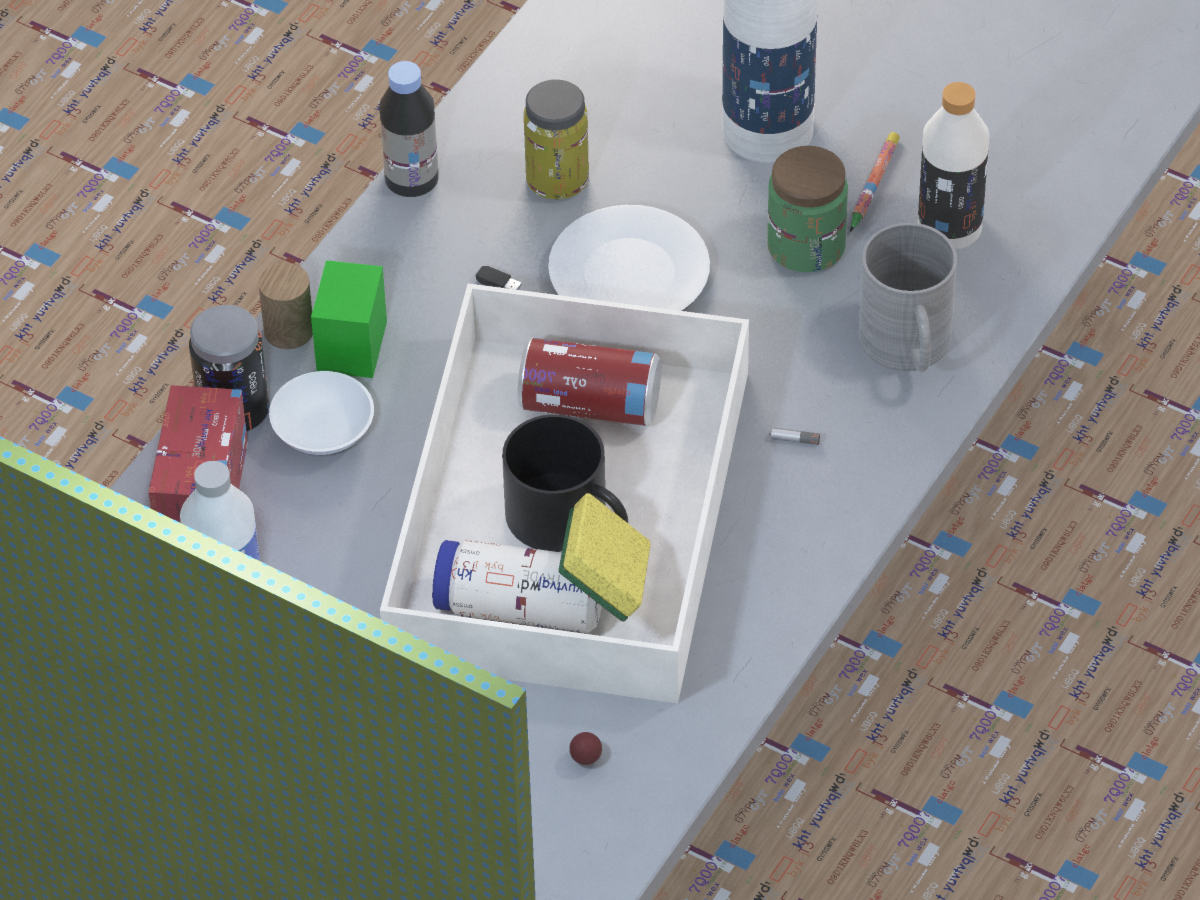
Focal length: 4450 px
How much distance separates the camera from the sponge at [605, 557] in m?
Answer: 3.82
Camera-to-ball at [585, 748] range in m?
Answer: 3.79
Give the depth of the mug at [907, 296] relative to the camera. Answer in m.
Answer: 4.00
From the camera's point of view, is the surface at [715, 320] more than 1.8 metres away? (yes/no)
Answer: Yes
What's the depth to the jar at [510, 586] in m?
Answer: 3.86
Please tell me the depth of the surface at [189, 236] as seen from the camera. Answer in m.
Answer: 5.20
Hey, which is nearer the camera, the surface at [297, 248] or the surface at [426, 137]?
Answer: surface at [426, 137]
